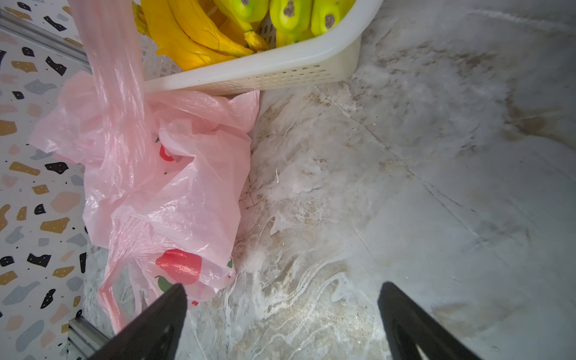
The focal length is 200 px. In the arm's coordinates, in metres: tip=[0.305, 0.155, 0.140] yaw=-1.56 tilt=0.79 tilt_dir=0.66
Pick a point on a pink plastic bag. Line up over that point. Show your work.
Pink plastic bag: at (163, 189)
Spot straight below the gripper: (349, 250)
Gap right in the image ≈ -0.143 m
Gap up in the image ≈ 0.053 m
Image right, in the arm's axes = (cos(yaw), sin(yaw)) = (cos(-1.56), sin(-1.56)) = (0.011, -1.000)
Image up, in the arm's axes = (-sin(yaw), cos(yaw)) = (1.000, 0.011)
Move = gap right × image right + gap up × image up = -0.143 × (0.011, -1.000) + 0.053 × (1.000, 0.011) = (0.051, 0.144) m
Target = tip + move = (0.305, 0.155) + (0.051, 0.144) = (0.356, 0.299) m
Distance to move = √(0.051² + 0.144²) = 0.153 m
Lined up before moving (within 0.02 m)? 0.153 ≥ 0.02, so no
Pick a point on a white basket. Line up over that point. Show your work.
White basket: at (321, 60)
Spot straight below the gripper: (349, 250)
Gap right in the image ≈ 0.011 m (as if seen from straight overhead; perspective puts the point's pixel left of the landing spot)
Gap up in the image ≈ 0.121 m
Image right, in the arm's axes = (cos(yaw), sin(yaw)) = (cos(-1.56), sin(-1.56)) = (0.011, -1.000)
Image up, in the arm's axes = (-sin(yaw), cos(yaw)) = (1.000, 0.011)
Move = gap right × image right + gap up × image up = 0.011 × (0.011, -1.000) + 0.121 × (1.000, 0.011) = (0.121, -0.010) m
Target = tip + move = (0.305, 0.155) + (0.121, -0.010) = (0.426, 0.145) m
Distance to move = √(0.121² + (-0.010)²) = 0.121 m
Lined up before moving (within 0.02 m)? 0.121 ≥ 0.02, so no
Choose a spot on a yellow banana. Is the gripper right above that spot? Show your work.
Yellow banana: at (201, 29)
Spot straight below the gripper: (349, 250)
Gap right in the image ≈ -0.120 m
Gap up in the image ≈ 0.207 m
Image right, in the arm's axes = (cos(yaw), sin(yaw)) = (cos(-1.56), sin(-1.56)) = (0.011, -1.000)
Image up, in the arm's axes = (-sin(yaw), cos(yaw)) = (1.000, 0.011)
Move = gap right × image right + gap up × image up = -0.120 × (0.011, -1.000) + 0.207 × (1.000, 0.011) = (0.206, 0.122) m
Target = tip + move = (0.305, 0.155) + (0.206, 0.122) = (0.511, 0.277) m
Distance to move = √(0.206² + 0.122²) = 0.239 m
Lined up (within 0.02 m)? 0.239 ≥ 0.02, so no
